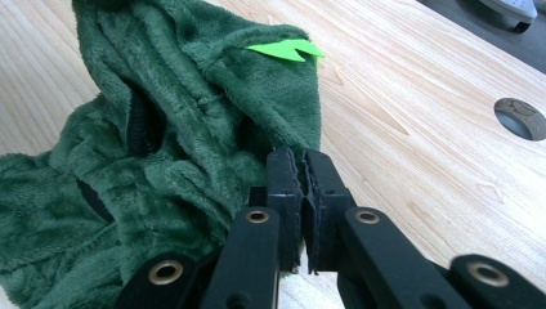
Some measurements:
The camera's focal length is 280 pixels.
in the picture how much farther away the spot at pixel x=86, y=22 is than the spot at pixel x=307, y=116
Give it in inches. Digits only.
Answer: 0.9
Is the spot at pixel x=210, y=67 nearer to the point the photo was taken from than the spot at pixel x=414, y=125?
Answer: yes
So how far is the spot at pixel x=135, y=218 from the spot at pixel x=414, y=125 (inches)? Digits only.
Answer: 8.8
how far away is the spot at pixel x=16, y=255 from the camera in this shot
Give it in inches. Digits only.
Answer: 5.5
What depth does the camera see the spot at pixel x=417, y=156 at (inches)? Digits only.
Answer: 8.8
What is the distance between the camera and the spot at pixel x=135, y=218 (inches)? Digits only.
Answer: 5.4
